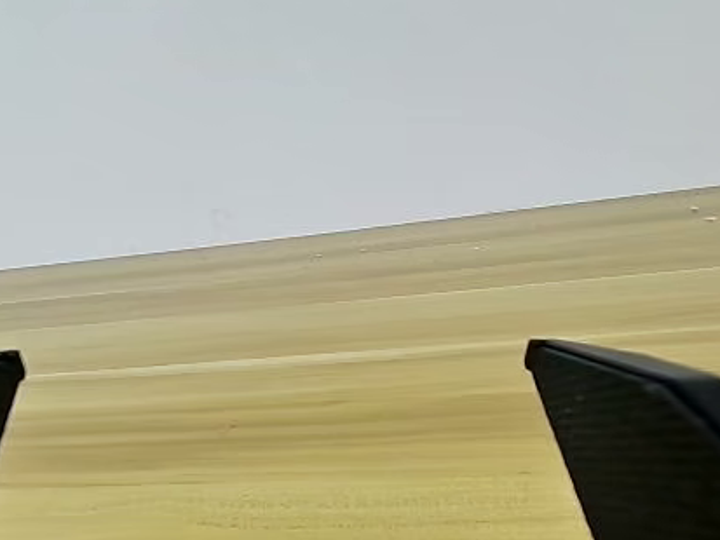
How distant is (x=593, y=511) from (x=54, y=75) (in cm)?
66.7

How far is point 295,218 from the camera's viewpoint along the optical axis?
62.6cm

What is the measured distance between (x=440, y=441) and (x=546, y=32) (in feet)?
1.459

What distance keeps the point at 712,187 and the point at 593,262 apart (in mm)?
269

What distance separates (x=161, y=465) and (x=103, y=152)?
472 millimetres

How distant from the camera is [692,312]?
36.3cm

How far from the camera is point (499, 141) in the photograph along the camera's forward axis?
0.588m

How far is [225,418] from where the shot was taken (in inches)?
11.26

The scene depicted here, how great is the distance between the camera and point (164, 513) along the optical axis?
22.0 centimetres

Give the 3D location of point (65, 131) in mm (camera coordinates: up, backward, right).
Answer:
(163, -593, -345)

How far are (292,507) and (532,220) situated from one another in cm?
47.1

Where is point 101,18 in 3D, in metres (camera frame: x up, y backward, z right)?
(0.268, -0.547, -0.274)

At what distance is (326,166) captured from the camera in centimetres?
60.3

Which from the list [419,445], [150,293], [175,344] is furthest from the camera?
[150,293]

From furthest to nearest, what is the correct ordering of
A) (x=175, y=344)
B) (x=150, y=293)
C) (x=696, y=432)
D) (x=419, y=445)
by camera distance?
(x=150, y=293) > (x=175, y=344) > (x=419, y=445) > (x=696, y=432)

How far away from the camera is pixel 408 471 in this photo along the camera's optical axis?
23.9 centimetres

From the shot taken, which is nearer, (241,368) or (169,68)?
(241,368)

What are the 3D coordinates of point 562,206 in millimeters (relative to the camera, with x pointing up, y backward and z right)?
(71, -640, 226)

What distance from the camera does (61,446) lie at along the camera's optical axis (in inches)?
10.54

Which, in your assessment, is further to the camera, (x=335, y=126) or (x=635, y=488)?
(x=335, y=126)

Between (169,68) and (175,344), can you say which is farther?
(169,68)

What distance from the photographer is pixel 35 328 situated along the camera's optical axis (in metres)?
0.452

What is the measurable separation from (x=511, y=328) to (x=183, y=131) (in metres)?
0.424
